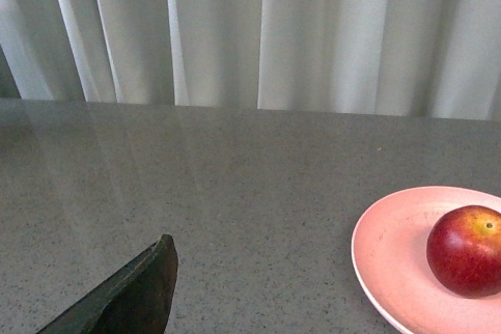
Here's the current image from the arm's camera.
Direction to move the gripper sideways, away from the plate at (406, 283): left.
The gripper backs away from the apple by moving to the left.
